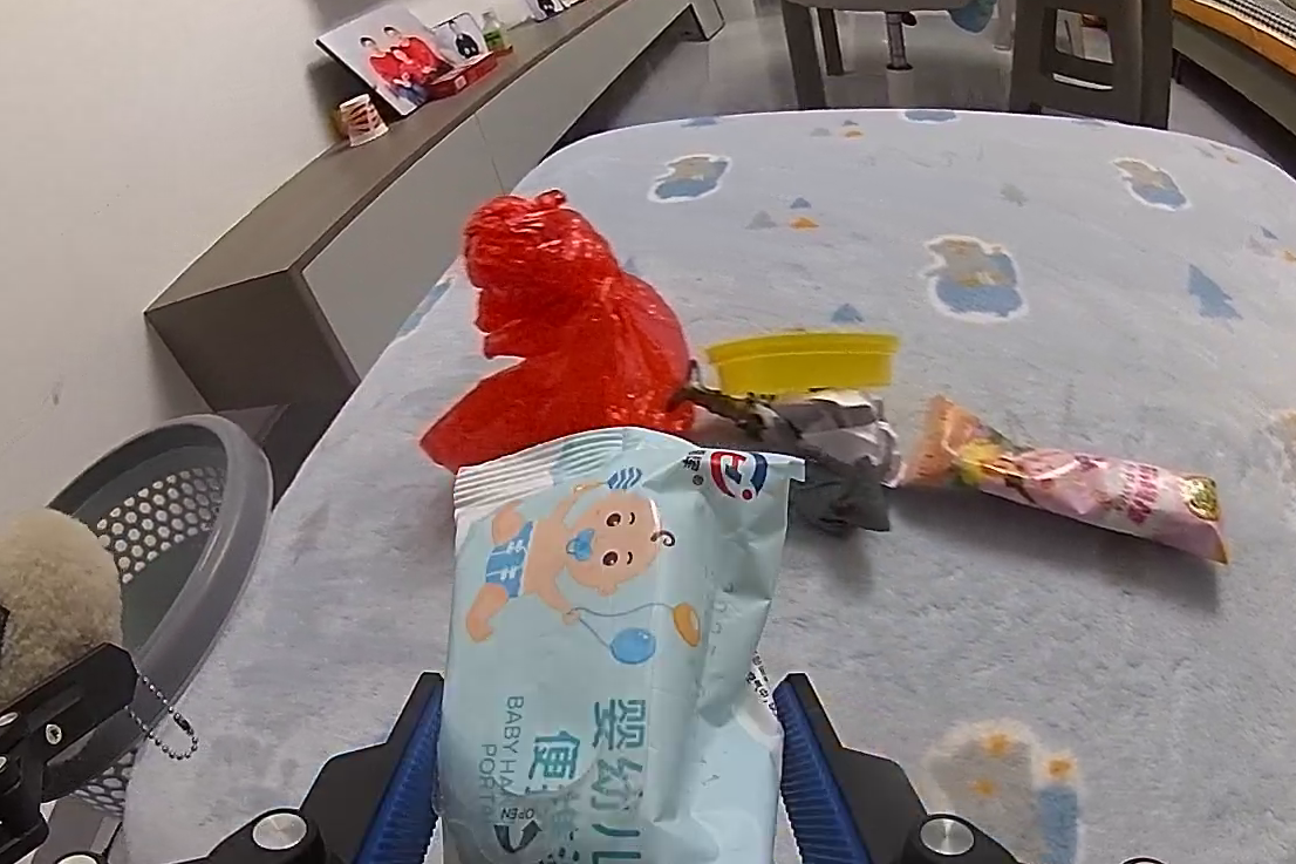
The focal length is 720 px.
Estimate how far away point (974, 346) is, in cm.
30.0
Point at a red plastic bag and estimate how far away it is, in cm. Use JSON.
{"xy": [598, 340], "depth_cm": 27.3}
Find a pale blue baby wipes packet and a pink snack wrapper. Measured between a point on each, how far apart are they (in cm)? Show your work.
Pale blue baby wipes packet: pixel (611, 742), depth ≈ 9.4 cm
Pink snack wrapper: pixel (1138, 498), depth ≈ 20.0 cm
Difference in the image plane ≈ 18.5 cm
Depth difference = 20.0 − 9.4 = 10.6 cm
Distance = √(difference in the image plane² + depth difference²) = √(18.5² + 10.6²) = 21.3 cm
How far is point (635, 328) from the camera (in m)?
0.29
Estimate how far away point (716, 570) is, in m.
0.11
